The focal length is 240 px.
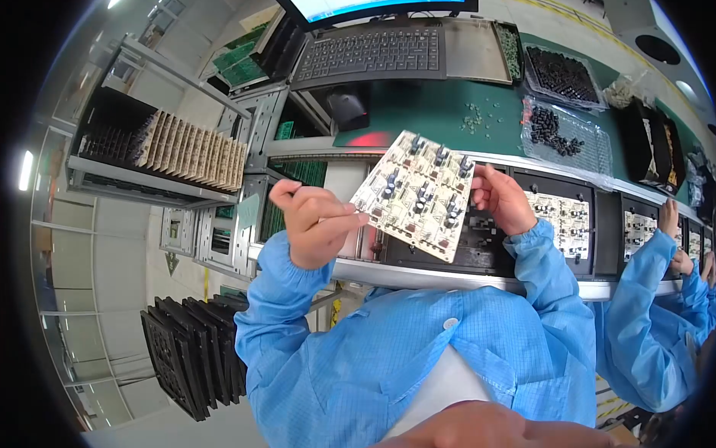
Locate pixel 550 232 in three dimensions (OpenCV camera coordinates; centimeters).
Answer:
(30.4, 1.3, 28.0)

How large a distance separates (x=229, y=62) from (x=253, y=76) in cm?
12.0

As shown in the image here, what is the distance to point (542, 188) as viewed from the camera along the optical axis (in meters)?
0.394

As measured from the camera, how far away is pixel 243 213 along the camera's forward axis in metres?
0.676

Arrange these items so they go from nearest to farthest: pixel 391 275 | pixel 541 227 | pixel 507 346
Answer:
pixel 507 346, pixel 541 227, pixel 391 275

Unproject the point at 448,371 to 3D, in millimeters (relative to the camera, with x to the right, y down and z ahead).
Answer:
(93, 157, 200)

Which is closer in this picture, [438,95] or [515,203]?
[515,203]

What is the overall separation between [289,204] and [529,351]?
33.3cm

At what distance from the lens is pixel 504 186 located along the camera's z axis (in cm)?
30.3

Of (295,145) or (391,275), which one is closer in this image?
(391,275)

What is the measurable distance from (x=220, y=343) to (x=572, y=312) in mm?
769

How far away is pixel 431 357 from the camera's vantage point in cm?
21.0

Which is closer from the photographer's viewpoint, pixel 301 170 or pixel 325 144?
pixel 325 144

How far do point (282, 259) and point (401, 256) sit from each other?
0.822ft

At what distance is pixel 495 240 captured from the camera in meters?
0.426

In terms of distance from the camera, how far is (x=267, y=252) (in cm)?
32.7

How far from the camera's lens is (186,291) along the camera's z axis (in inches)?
70.88

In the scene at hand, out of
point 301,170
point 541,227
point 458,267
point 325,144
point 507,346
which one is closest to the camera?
point 507,346

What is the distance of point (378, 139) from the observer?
523mm

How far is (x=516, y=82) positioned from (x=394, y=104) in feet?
1.073

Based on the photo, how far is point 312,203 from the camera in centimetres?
23.5

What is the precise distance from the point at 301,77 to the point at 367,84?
0.212 m

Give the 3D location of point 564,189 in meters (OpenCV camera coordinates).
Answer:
(0.464, -0.080, 0.374)
